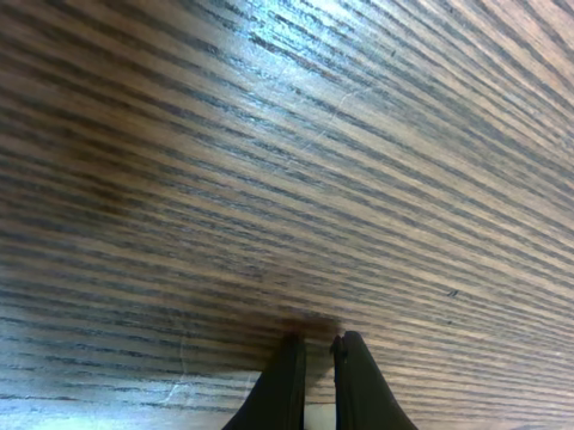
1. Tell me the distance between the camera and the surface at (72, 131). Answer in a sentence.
The camera is separated from the surface at (72, 131) by 66 mm.
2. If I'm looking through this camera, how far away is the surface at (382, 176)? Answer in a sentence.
As far as I can tell, the surface at (382, 176) is 86 mm from the camera.
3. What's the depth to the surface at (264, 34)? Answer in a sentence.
The distance between the lens and the surface at (264, 34) is 69 mm.
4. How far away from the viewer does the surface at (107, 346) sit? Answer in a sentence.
The distance between the lens and the surface at (107, 346) is 82 mm.
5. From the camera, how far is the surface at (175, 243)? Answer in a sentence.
The estimated depth of the surface at (175, 243) from the camera is 78 mm.
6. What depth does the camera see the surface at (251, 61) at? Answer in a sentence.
The surface at (251, 61) sits 70 mm from the camera.
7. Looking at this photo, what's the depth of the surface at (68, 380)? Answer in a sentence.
Looking through the camera, the surface at (68, 380) is about 82 mm away.
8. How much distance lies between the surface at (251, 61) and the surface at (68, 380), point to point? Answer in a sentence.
The surface at (68, 380) lies at a distance from the surface at (251, 61) of about 73 mm.
